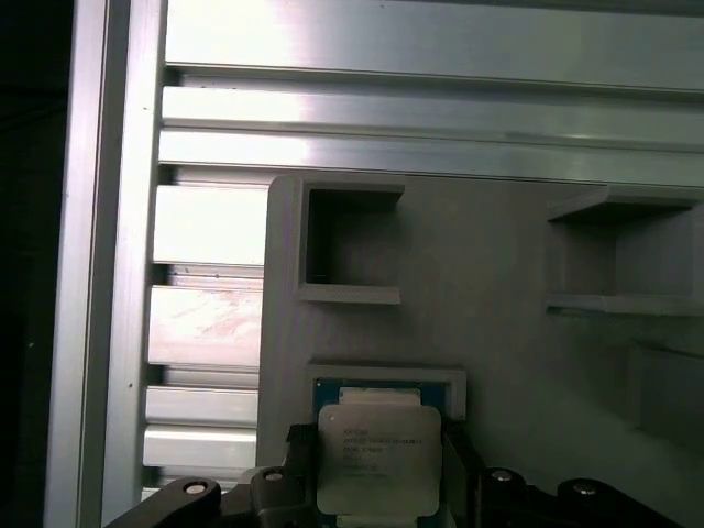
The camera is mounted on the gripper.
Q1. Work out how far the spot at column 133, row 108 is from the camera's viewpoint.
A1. 17.4 centimeters

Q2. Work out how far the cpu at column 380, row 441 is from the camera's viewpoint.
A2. 14.8 centimeters

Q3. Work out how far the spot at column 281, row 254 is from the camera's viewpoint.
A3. 16.7 centimeters

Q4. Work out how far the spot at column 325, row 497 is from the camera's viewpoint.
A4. 14.9 centimeters

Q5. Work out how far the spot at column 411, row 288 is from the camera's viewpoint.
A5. 16.7 centimeters

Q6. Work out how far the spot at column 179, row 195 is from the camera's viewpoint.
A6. 17.3 centimeters

